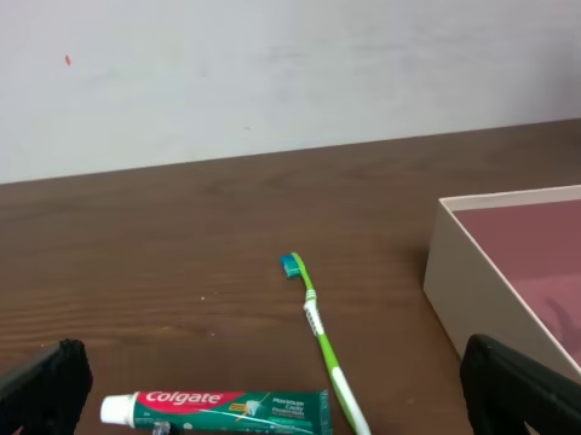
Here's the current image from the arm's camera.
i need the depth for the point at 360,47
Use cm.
Roughly 56.1 cm.

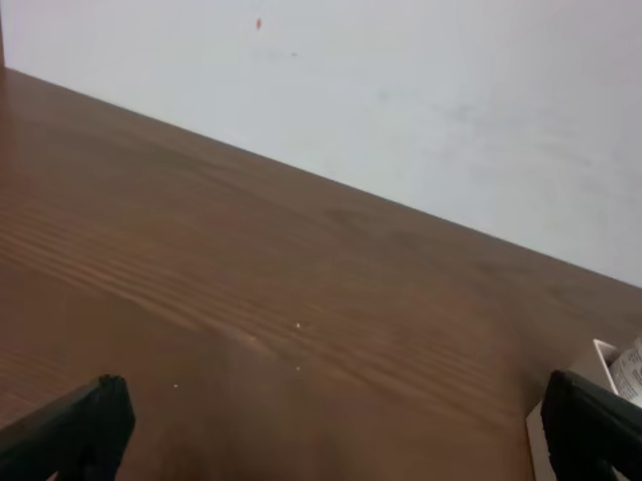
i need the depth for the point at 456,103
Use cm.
Roughly 54.9 cm.

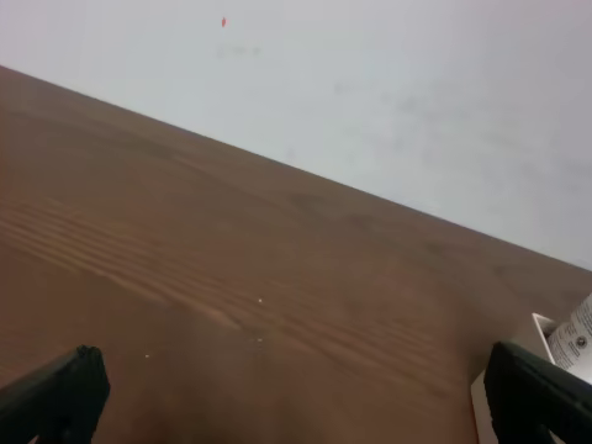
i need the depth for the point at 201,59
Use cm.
Roughly 57.2 cm.

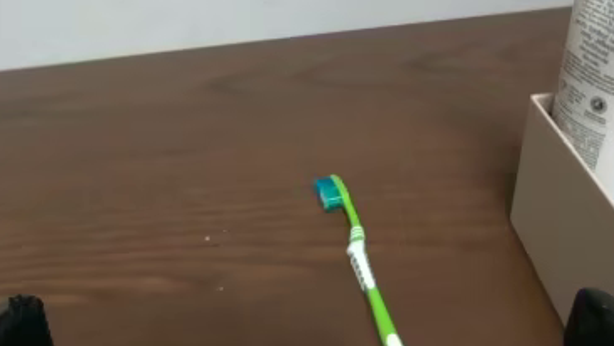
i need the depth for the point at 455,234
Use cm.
Roughly 35.0 cm.

